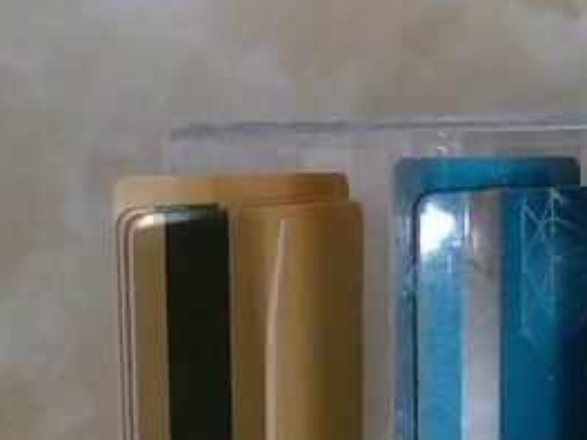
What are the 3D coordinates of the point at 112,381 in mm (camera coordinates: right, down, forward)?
(-41, 37, 197)

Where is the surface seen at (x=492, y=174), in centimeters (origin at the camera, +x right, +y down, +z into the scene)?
(3.1, -0.7, 13.6)

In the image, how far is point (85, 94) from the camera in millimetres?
194

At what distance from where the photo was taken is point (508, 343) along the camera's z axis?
13.6 centimetres

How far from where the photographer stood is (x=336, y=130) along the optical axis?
0.187 m

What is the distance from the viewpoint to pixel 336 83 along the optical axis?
187 millimetres

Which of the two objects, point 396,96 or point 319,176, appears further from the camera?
point 396,96

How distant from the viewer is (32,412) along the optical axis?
0.656 ft

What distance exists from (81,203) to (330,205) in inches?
3.32

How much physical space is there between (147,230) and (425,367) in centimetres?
4.6

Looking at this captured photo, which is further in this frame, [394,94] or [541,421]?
[394,94]

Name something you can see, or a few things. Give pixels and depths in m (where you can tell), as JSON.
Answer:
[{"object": "tan-gold card", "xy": [312, 367], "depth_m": 0.127}, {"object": "clear box", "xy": [501, 127]}]

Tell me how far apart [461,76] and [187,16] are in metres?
0.059

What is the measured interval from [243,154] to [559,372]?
83 millimetres

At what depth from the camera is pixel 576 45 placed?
0.591 ft

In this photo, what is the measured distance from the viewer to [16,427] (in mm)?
201

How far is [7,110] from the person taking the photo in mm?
197
